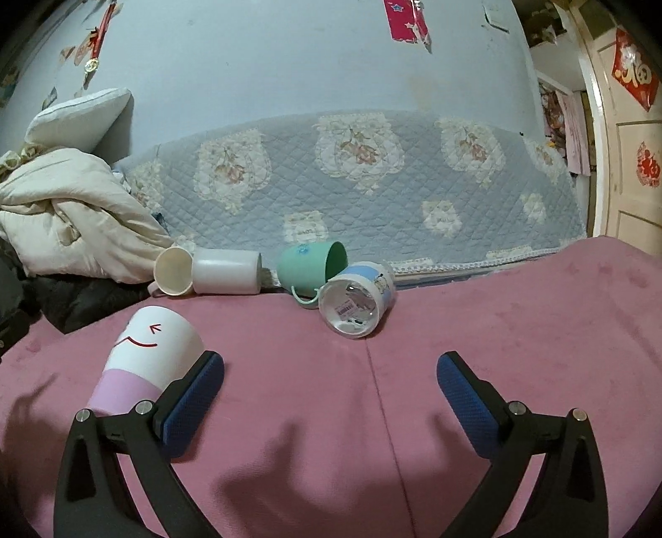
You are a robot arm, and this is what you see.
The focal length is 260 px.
Do you see a pink blanket anywhere? Yes or no?
Yes.
